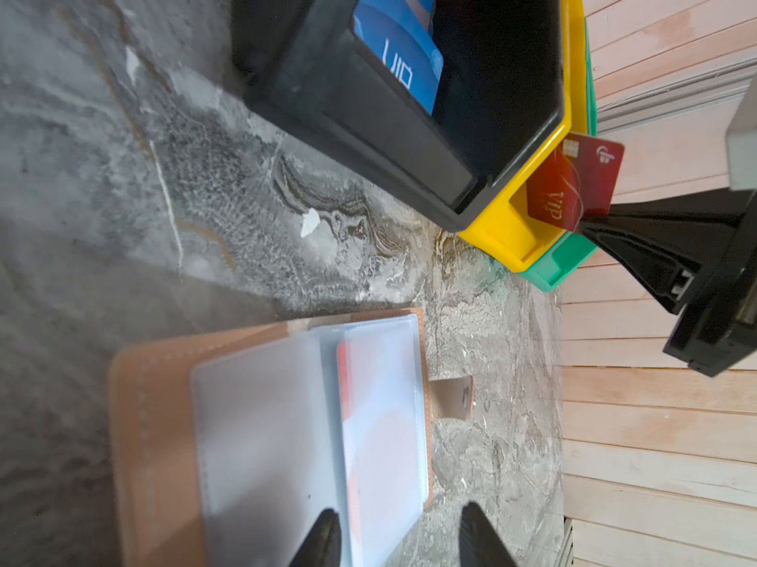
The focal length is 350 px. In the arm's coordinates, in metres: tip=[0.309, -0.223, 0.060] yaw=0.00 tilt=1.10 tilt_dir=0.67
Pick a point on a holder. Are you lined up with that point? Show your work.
Holder: pixel (151, 434)
Spot straight below the gripper: (302, 502)
Gap right in the picture ≈ -0.043 m
Gap up in the picture ≈ 0.025 m
Picture right, in the arm's axes = (cos(yaw), sin(yaw)) = (cos(0.00), sin(0.00)) = (1.000, 0.000)
Picture up, in the arm's axes = (-sin(yaw), cos(yaw)) = (0.000, 1.000)
Move = gap right × picture right + gap up × picture up = -0.043 × (1.000, 0.000) + 0.025 × (0.000, 1.000) = (-0.043, 0.025) m
Goal = tip + move = (0.309, -0.223) + (-0.043, 0.025) = (0.266, -0.198) m
Length of the move = √((-0.043)² + 0.025²) = 0.050 m
Lined up (within 0.02 m)? 0.050 ≥ 0.02, so no
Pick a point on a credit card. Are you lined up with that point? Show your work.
Credit card: pixel (573, 182)
Spot straight below the gripper: (302, 502)
Gap right in the picture ≈ 0.143 m
Gap up in the picture ≈ 0.144 m
Picture right, in the arm's axes = (cos(yaw), sin(yaw)) = (cos(0.00), sin(0.00)) = (1.000, 0.000)
Picture up, in the arm's axes = (-sin(yaw), cos(yaw)) = (0.000, 1.000)
Move = gap right × picture right + gap up × picture up = 0.143 × (1.000, 0.000) + 0.144 × (0.000, 1.000) = (0.143, 0.144) m
Goal = tip + move = (0.309, -0.223) + (0.143, 0.144) = (0.452, -0.079) m
Length of the move = √(0.143² + 0.144²) = 0.203 m
Lined up (within 0.02 m)? 0.203 ≥ 0.02, so no
